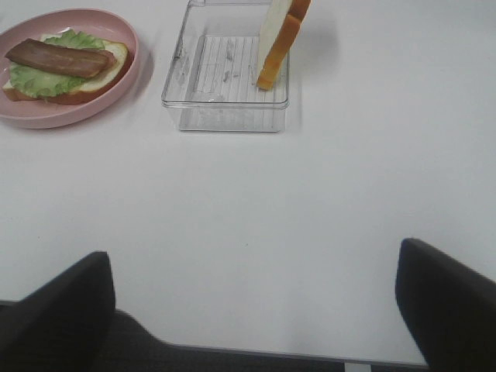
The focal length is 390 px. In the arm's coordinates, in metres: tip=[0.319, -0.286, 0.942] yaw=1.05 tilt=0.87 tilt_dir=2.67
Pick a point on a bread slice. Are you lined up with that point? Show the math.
Bread slice: pixel (280, 30)
Spot straight below the gripper: (257, 341)
Gap right in the image ~ 0.029 m
Gap up in the image ~ 0.282 m
Image right, in the arm's axes = (cos(yaw), sin(yaw)) = (cos(1.05), sin(1.05)) = (0.498, 0.867)
Image up, in the arm's axes = (-sin(yaw), cos(yaw)) = (-0.867, 0.498)
Move = gap right * image right + gap up * image up = 0.029 * (0.498, 0.867) + 0.282 * (-0.867, 0.498) = (-0.230, 0.166) m
Goal = tip + move = (0.319, -0.286) + (-0.230, 0.166) = (0.089, -0.120) m
Distance to move = sqrt((-0.230)**2 + 0.166**2) = 0.284 m
Lined up (within 0.02 m)? 0.284 >= 0.02, so no
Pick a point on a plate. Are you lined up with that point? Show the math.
Plate: pixel (25, 114)
Spot straight below the gripper: (257, 341)
Gap right in the image ~ -0.263 m
Gap up in the image ~ 0.247 m
Image right, in the arm's axes = (cos(yaw), sin(yaw)) = (cos(1.05), sin(1.05)) = (0.498, 0.867)
Image up, in the arm's axes = (-sin(yaw), cos(yaw)) = (-0.867, 0.498)
Move = gap right * image right + gap up * image up = -0.263 * (0.498, 0.867) + 0.247 * (-0.867, 0.498) = (-0.345, -0.105) m
Goal = tip + move = (0.319, -0.286) + (-0.345, -0.105) = (-0.026, -0.391) m
Distance to move = sqrt((-0.345)**2 + (-0.105)**2) = 0.361 m
Lined up (within 0.02 m)? 0.361 >= 0.02, so no
